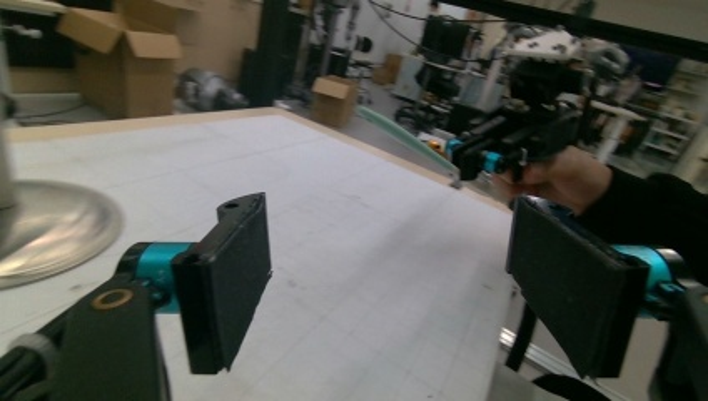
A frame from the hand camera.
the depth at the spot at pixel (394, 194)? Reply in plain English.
From the lens, the spot at pixel (394, 194) is about 52 centimeters away.
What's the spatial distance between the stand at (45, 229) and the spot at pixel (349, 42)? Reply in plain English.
distance from the stand at (45, 229) to the spot at pixel (349, 42) is roughly 389 centimeters
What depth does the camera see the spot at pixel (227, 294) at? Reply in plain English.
From where the picture was taken, the spot at pixel (227, 294) is about 7 centimeters away.
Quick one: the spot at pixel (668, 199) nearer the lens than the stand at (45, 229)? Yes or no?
no
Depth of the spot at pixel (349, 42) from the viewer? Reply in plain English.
The spot at pixel (349, 42) lies at roughly 378 centimeters from the camera.
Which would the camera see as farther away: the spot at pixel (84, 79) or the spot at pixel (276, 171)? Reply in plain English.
As for the spot at pixel (84, 79) and the spot at pixel (276, 171), the farther away is the spot at pixel (84, 79).
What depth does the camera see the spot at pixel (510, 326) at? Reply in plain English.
The camera depth at the spot at pixel (510, 326) is 34 centimeters.
